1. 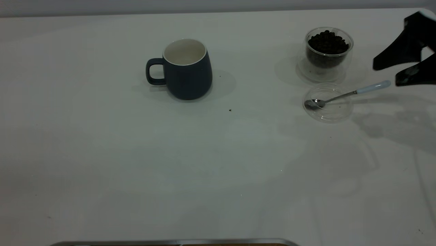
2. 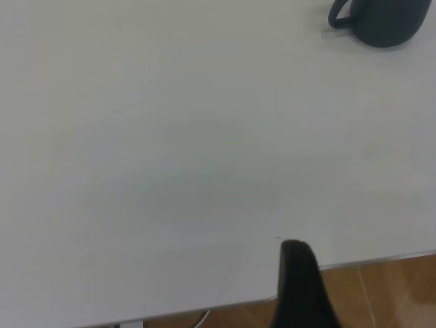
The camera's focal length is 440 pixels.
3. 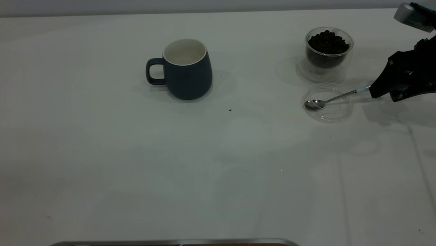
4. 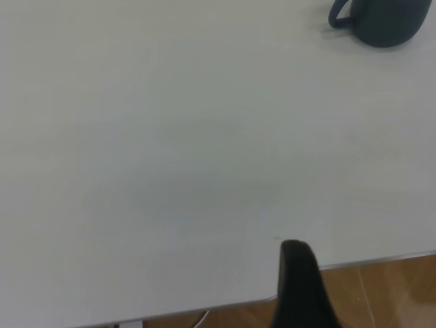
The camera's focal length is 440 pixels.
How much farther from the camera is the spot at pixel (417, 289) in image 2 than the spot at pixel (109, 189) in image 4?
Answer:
28.2 in.
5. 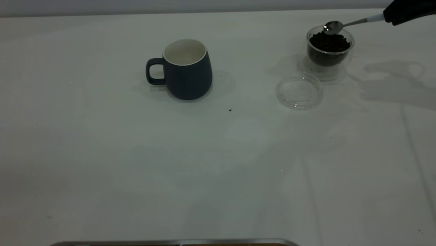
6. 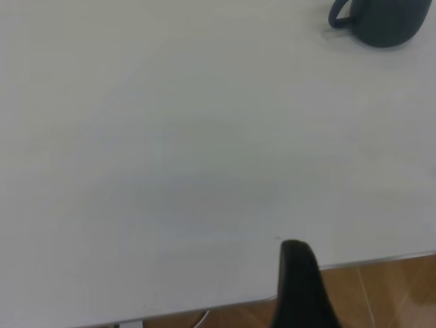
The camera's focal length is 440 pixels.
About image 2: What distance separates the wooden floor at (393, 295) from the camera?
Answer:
Roughly 47.3 in.
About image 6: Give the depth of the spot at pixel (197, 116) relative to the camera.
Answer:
Roughly 21.0 in.
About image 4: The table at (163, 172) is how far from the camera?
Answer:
Roughly 19.8 in.
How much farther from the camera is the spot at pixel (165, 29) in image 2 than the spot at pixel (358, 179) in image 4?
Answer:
4.0 in.
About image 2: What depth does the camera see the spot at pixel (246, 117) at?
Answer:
Roughly 21.0 in.
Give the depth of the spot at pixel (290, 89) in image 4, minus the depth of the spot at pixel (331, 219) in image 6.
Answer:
3.0 in.
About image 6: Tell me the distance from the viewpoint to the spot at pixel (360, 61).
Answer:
Roughly 22.3 in.
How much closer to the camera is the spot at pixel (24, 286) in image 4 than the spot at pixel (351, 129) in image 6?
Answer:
2.9 in.
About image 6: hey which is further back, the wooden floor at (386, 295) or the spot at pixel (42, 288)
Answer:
The wooden floor at (386, 295).
